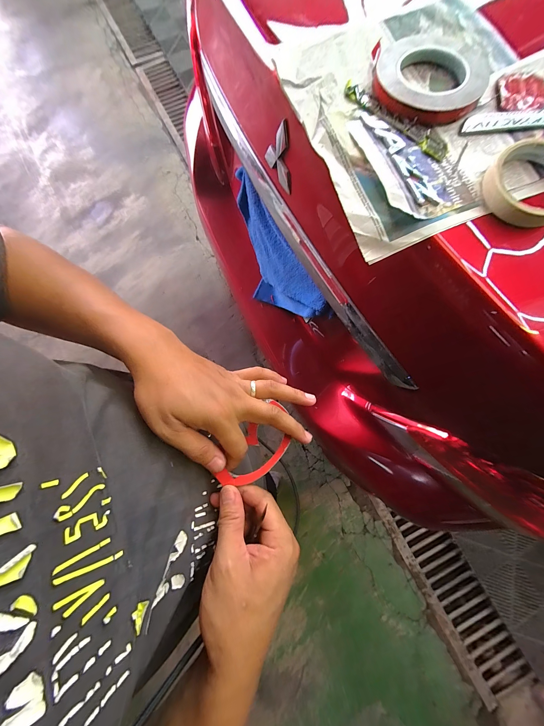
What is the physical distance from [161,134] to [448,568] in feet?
10.96

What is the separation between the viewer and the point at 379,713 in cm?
104.0

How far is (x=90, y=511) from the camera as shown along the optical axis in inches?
6.88

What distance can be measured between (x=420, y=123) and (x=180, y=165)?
6.877ft

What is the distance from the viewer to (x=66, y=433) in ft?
0.59

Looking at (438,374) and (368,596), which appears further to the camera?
(368,596)

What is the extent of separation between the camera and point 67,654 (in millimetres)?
138

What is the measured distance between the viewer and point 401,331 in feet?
2.19

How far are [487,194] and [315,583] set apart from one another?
57.64 inches

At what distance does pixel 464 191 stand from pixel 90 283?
417mm

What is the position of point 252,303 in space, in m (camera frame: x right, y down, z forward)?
(-0.061, -0.183, 0.794)

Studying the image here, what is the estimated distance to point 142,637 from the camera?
183 millimetres

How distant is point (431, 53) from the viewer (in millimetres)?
312

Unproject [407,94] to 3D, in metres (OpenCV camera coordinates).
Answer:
(0.154, -0.304, 0.291)

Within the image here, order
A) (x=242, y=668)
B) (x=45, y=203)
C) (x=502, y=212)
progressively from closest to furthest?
(x=242, y=668) < (x=502, y=212) < (x=45, y=203)

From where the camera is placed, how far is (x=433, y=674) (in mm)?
1086

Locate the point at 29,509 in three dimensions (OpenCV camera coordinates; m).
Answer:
(-0.137, 0.083, 0.146)

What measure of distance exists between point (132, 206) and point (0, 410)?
2085 millimetres

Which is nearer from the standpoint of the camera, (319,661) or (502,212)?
(502,212)

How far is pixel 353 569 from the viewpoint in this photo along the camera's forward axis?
1.17 metres

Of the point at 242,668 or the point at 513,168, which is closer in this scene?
the point at 242,668

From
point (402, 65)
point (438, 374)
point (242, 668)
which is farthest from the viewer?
point (438, 374)

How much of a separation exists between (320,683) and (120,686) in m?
1.47
